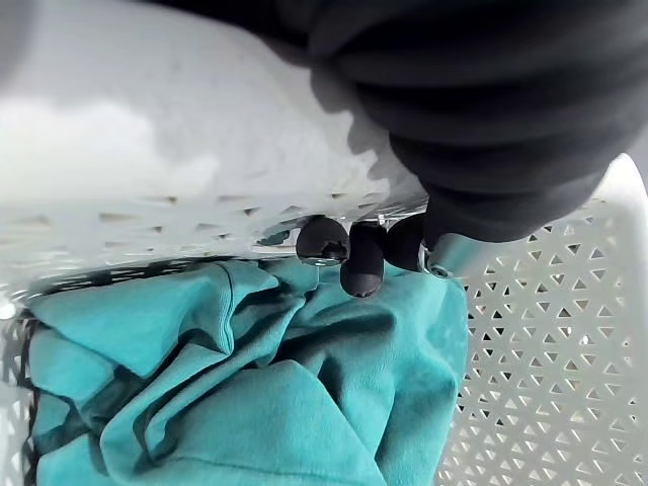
1. Checking: how far is point (410,368) from my camera right now (millimeters)? Roughly is fine. Spell it out.
one hundred thirty-six millimetres
2. Estimate the distance that separates point (496,381) and point (424,357). I need it in millimeters. Roughly is fine. Spell it out.
eighty-five millimetres
3. Where along the depth axis is the teal cloth at (254,396), counting from the camera (millimeters)? Roughly is fine. Spell it out.
one hundred seven millimetres
4. I'd like the distance from the camera to point (496,381). I need it in millimeters. Roughly is fine. Spell it out.
one hundred eighty-nine millimetres
5. Can you tell if point (585,399) is more than 110 millimetres away from the camera?
yep
6. Relative to point (305,178), how far back does point (424,357) sit (millimeters)? Roughly is fine. Spell it out.
seventy-four millimetres
